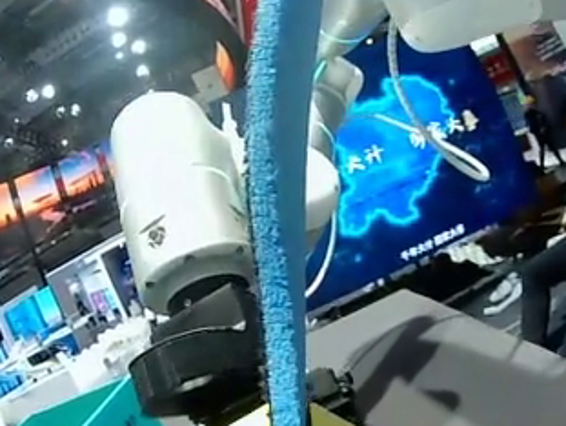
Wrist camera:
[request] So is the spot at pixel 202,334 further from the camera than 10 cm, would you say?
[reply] Yes.
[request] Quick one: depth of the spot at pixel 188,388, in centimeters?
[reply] About 16.0 cm from the camera.
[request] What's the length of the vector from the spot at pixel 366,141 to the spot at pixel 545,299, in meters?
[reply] Somewhere around 1.385 m.
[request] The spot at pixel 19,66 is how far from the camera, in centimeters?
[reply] 429.3 cm, roughly.
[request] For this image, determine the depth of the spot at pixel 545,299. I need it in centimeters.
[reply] About 138.5 cm from the camera.
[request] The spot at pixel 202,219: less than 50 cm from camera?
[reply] Yes.
